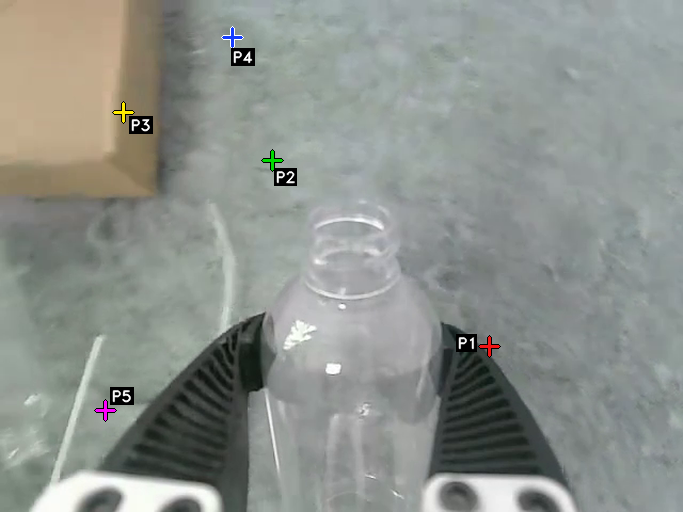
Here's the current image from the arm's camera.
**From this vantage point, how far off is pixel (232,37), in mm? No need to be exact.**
303 mm.

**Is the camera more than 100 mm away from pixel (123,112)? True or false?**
True.

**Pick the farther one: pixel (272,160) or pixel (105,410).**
Pixel (272,160).

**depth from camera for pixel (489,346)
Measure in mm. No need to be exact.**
250 mm.

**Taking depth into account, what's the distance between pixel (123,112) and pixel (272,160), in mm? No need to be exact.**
81 mm.

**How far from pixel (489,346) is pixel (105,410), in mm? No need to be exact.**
195 mm.

